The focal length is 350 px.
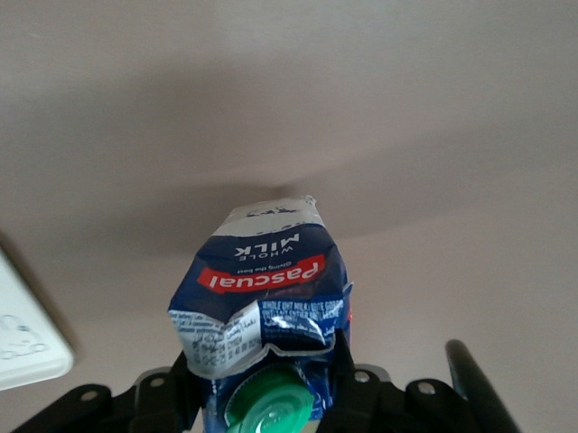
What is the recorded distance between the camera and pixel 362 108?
0.33 metres

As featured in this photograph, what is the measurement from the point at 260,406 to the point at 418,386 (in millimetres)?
52

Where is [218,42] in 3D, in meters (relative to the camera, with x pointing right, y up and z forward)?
(-0.062, 0.149, 0.294)

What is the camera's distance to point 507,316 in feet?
1.49

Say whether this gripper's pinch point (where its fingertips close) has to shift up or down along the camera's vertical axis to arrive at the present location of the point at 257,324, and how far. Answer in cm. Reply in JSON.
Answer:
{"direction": "up", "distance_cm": 2.3}

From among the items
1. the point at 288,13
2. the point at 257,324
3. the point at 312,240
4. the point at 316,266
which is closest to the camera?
the point at 257,324

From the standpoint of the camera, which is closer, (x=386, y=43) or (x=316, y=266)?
(x=316, y=266)

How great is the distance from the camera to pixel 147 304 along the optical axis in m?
0.41

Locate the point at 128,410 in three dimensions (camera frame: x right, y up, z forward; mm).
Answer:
(-49, -59, 105)

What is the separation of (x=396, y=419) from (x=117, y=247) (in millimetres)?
348

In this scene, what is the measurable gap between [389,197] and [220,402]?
0.29m

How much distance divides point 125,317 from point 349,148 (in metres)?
0.32

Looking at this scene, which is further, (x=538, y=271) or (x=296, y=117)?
(x=538, y=271)

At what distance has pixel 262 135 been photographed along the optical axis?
331 millimetres

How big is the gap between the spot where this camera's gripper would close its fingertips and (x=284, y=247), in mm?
46

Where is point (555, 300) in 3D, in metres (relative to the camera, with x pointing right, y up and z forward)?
(0.343, -0.108, 0.448)

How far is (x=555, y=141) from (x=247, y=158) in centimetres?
31.3

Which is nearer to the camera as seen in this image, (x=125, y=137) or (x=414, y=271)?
(x=125, y=137)

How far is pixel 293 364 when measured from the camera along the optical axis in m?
0.12

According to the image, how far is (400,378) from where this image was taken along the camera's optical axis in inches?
19.44

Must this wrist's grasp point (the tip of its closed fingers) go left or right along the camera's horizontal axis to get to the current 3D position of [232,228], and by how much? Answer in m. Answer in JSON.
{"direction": "left", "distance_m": 0.024}

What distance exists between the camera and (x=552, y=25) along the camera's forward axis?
30.6cm

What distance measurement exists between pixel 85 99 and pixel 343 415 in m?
0.33

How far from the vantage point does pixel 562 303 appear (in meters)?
0.45

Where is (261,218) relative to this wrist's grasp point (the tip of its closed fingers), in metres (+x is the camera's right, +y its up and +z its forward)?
(-0.008, 0.059, 0.053)

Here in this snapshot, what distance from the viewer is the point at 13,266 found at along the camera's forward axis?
37.4 cm

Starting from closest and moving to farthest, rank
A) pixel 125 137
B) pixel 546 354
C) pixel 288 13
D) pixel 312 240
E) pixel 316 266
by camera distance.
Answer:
pixel 316 266 < pixel 312 240 < pixel 288 13 < pixel 125 137 < pixel 546 354
